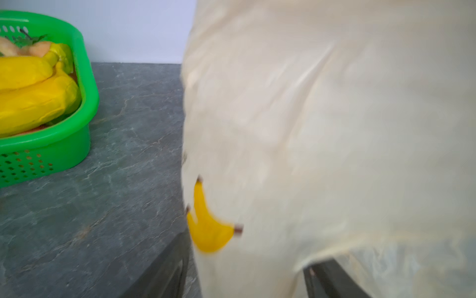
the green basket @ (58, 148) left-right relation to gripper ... left
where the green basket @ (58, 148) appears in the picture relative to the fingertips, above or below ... above
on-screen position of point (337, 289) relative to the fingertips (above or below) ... below
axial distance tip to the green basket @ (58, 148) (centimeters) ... 11
